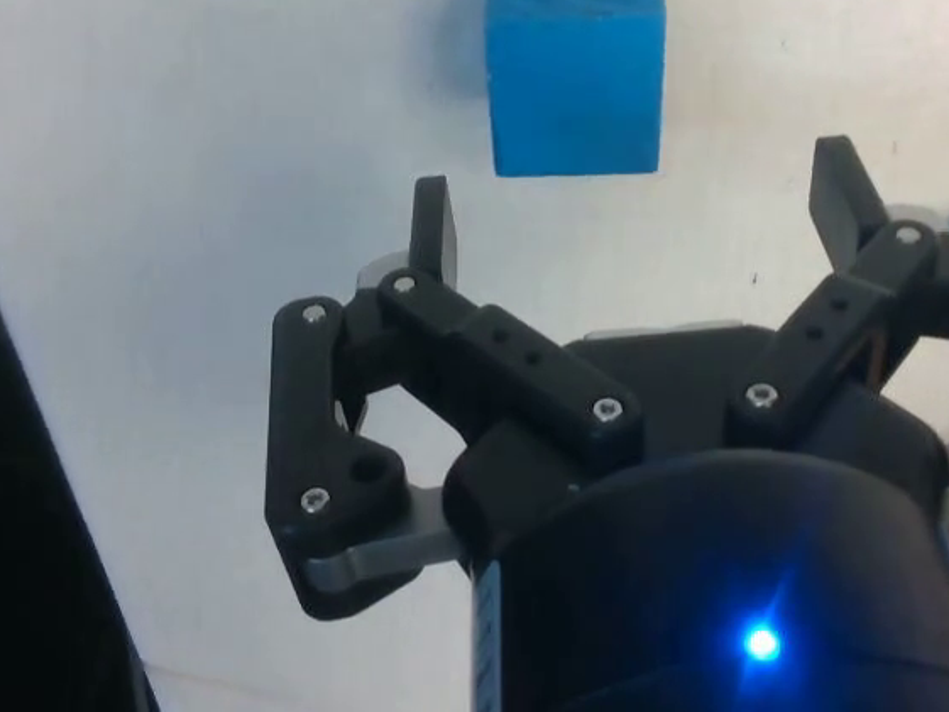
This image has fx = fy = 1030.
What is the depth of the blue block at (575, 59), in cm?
27.9
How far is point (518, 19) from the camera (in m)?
0.27
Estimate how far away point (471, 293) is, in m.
0.40
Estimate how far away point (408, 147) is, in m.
0.36
